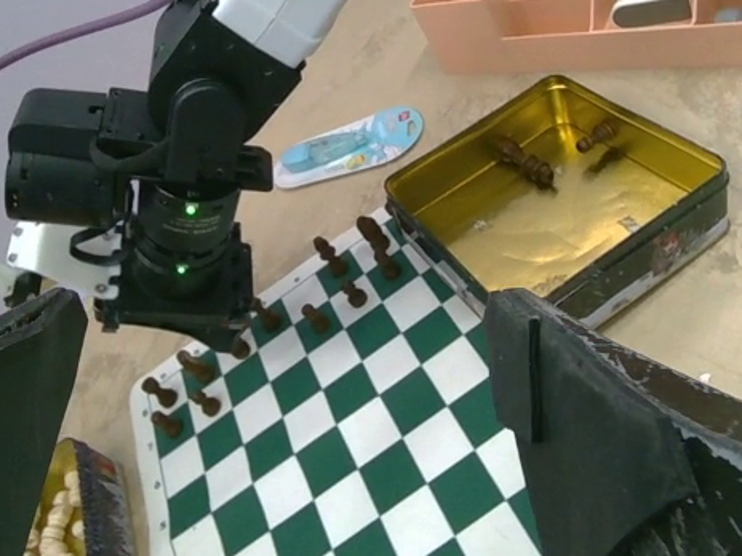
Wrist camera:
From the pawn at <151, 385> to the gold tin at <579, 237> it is 36.2 cm.
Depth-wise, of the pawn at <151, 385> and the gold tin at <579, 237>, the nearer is the gold tin.
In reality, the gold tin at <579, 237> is 17.8 cm wide.
